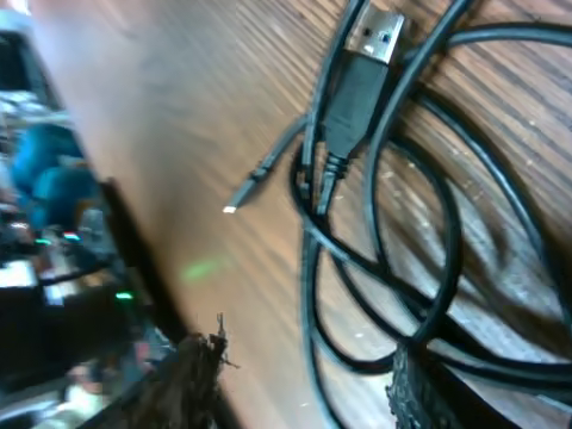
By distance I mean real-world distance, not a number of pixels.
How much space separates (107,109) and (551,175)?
0.408 metres

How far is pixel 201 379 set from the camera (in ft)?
0.262

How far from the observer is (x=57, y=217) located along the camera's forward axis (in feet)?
4.730

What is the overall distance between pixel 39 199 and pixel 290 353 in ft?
5.115

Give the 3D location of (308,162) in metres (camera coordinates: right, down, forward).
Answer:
(0.008, -0.018, 0.133)

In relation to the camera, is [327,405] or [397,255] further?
[327,405]

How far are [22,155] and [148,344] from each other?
5.188 ft

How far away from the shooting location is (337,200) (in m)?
0.151

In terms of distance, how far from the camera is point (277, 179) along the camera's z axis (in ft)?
0.600

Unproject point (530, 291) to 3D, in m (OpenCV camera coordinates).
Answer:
(0.065, 0.020, 0.098)

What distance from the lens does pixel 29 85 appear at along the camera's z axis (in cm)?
232.0

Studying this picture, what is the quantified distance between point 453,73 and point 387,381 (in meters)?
0.118

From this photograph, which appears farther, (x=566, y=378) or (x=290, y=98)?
(x=290, y=98)

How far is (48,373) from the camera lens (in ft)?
1.057

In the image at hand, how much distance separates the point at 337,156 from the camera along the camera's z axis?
12.7cm

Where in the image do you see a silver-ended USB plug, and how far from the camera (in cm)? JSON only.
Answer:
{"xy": [366, 35], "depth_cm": 11.3}

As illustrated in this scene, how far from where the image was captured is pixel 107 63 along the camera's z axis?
0.361 meters

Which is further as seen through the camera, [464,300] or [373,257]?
[373,257]
